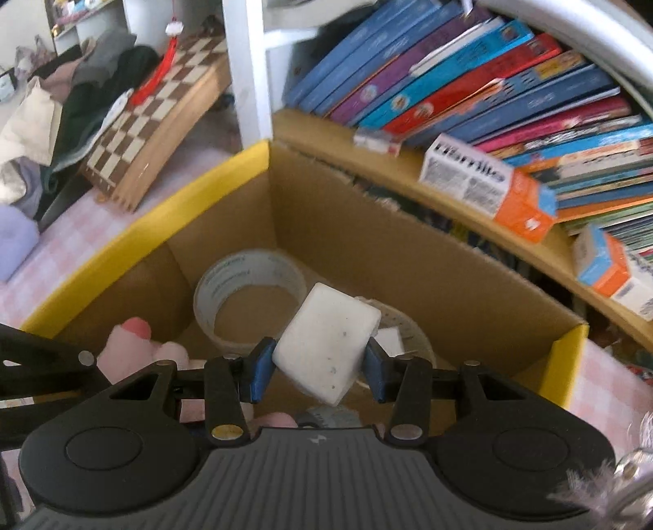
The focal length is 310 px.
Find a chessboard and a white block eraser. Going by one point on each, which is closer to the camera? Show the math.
Chessboard: pixel (137, 146), depth ≈ 29.6 cm
White block eraser: pixel (320, 348), depth ≈ 12.9 cm
Compare the depths: 12.9 < 29.6
Closer: white block eraser
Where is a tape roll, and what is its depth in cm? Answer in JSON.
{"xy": [248, 267], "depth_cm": 24.3}
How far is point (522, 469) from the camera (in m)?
0.038
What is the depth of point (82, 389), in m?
0.082
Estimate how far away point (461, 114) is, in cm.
26.0
